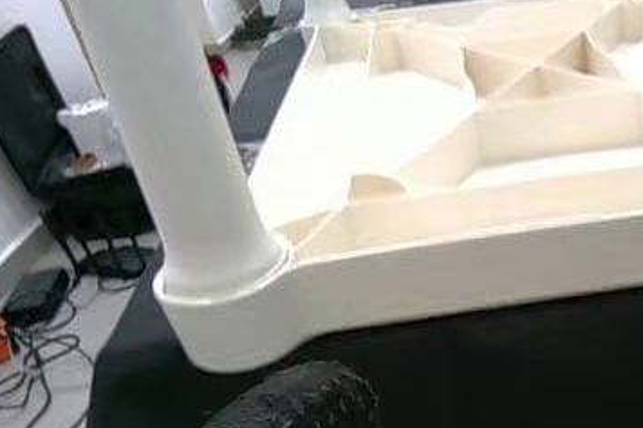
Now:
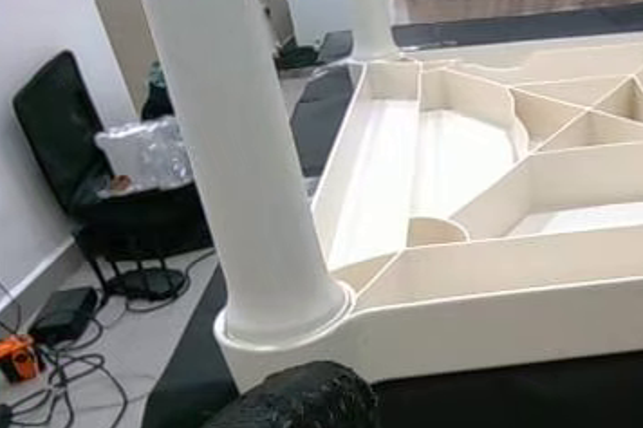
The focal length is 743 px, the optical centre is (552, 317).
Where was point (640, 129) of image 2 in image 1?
[586, 81]
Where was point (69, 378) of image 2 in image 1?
[44, 359]
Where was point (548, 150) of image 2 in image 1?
[494, 105]
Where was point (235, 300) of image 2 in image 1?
[171, 257]
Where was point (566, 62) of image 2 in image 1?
[520, 19]
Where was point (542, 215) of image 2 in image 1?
[491, 169]
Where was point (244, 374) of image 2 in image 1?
[184, 327]
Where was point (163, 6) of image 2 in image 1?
out of view
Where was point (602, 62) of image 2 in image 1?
[556, 18]
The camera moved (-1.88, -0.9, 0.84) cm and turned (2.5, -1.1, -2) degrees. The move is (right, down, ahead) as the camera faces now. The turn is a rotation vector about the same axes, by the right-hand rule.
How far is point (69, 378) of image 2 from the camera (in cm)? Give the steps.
Match in image 1: (44, 359)
Lens distortion: small
Corrected for the turn = (44, 359) rotated by (-2.5, 1.1, 2) degrees = (62, 374)
Parallax in x = 62 - 69 = -7 px, too small to triangulate
Estimated depth ≈ 150.3 cm
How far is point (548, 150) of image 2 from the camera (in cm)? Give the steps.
Match in image 1: (494, 105)
Lens distortion: small
Corrected for the turn = (494, 105) rotated by (-2.5, 1.1, 2) degrees = (516, 138)
Parallax in x = 516 - 548 = -32 px
Pixels from centre = 516 - 552 = -36 px
Depth = (focal length · move right - pixels from centre · move ahead) / parallax = (743 · (-1.88) - (-36) · 0.84) / (-32) = (-1396.84 - (-30.24)) / (-32) = -1366.6 / (-32) = 42.7 cm
